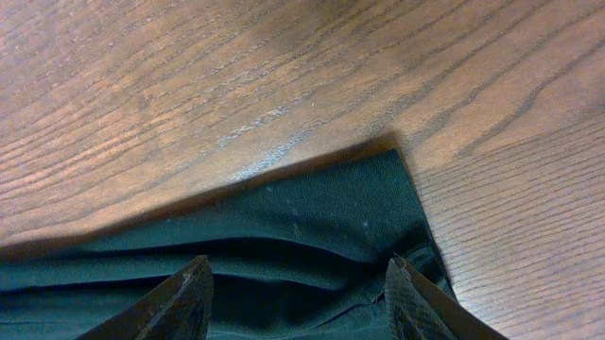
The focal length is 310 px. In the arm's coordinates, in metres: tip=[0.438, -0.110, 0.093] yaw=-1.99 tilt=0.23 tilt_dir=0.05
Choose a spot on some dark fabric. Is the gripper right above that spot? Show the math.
Dark fabric: pixel (299, 240)
Going straight down, the gripper lands at: (317, 190)
Offset right in the picture ≈ -0.011 m
Offset up in the picture ≈ -0.034 m
Picture right, in the arm's axes = (cos(yaw), sin(yaw)) = (cos(-1.99), sin(-1.99)) = (-0.407, -0.913)
Picture up, in the arm's axes = (-sin(yaw), cos(yaw)) = (0.913, -0.407)
Move = offset right * picture right + offset up * picture up = -0.011 * (-0.407, -0.913) + (-0.034) * (0.913, -0.407) = (-0.027, 0.024) m
Goal = tip + move = (0.438, -0.110) + (-0.027, 0.024) = (0.411, -0.086) m
Length of the move = sqrt((-0.027)^2 + 0.024^2) = 0.036 m
Lined up (within 0.02 m)? 0.036 >= 0.02, so no
